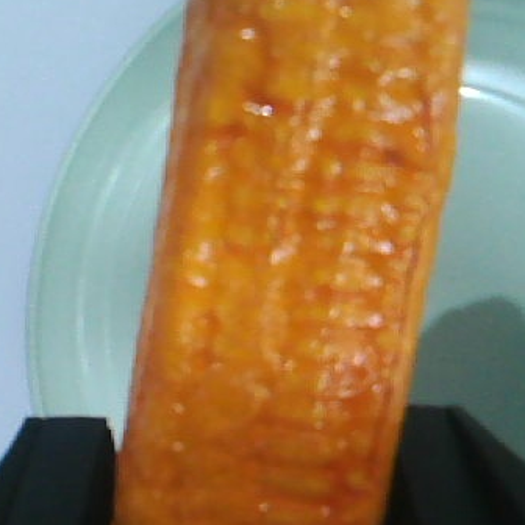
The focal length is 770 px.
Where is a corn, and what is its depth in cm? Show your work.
Location: (300, 282)
Endpoints: (155, 256), (424, 298)
Size in pixels = √((424 - 155)² + (298 - 256)²) = 272 px
True size ≈ 3.3 cm
Distance = focal length · true size / size in pixels = 770 · 3.3 / 272 = 9.3 cm
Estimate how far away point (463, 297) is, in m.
0.19
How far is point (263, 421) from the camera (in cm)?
9.0
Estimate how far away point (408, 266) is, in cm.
9.2
